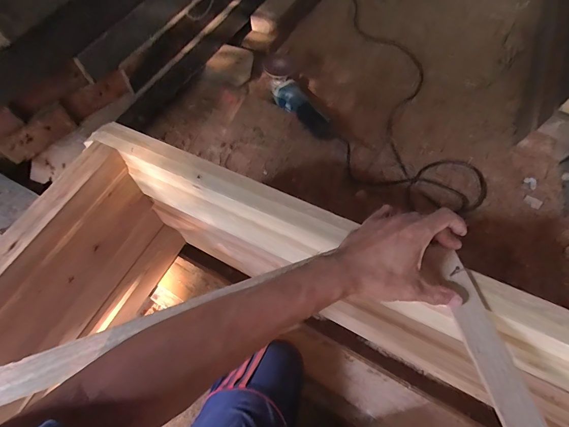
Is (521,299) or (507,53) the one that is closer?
(521,299)

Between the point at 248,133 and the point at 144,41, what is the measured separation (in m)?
0.338

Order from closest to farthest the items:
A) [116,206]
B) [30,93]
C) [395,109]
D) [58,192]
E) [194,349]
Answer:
1. [194,349]
2. [58,192]
3. [116,206]
4. [30,93]
5. [395,109]

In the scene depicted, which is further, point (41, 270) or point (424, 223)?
point (41, 270)

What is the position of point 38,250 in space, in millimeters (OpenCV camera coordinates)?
(-313, 48, 431)

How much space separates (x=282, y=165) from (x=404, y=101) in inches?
17.09

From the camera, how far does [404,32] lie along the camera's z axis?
1.159m

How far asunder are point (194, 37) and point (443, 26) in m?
0.844

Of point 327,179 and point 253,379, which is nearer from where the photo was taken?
point 253,379

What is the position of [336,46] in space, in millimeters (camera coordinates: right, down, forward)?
(173, -561, 1139)

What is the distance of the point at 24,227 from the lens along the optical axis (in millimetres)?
427

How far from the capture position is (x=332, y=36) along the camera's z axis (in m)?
1.156

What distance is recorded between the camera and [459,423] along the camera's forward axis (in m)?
0.586

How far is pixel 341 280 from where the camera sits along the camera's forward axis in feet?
1.075

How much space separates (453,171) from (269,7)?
802mm

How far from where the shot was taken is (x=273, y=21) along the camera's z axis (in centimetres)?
109.7

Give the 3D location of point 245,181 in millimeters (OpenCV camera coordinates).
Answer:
(-51, -42, 438)

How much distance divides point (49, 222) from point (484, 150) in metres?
0.980

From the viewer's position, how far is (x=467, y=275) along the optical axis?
1.241 ft

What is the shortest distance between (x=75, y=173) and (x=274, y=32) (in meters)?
0.869

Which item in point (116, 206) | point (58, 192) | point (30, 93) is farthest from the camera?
point (30, 93)

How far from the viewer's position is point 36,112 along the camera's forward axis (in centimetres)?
74.9

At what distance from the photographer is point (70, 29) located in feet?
2.244
